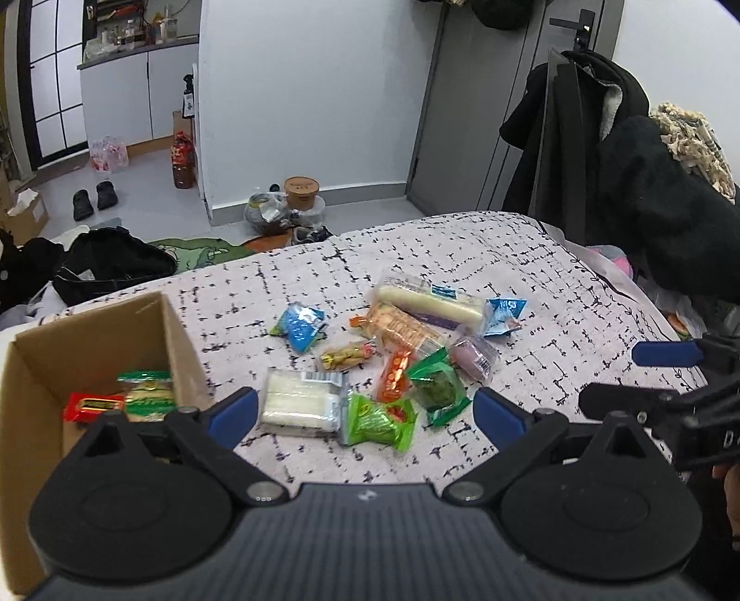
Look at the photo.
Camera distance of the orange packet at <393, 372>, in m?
0.296
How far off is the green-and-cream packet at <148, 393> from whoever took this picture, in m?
0.233
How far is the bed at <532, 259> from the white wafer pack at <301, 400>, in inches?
15.6
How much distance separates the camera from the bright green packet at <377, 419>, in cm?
25.6
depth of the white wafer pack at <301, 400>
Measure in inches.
10.3
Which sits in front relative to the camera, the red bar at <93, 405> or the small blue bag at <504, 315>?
red bar
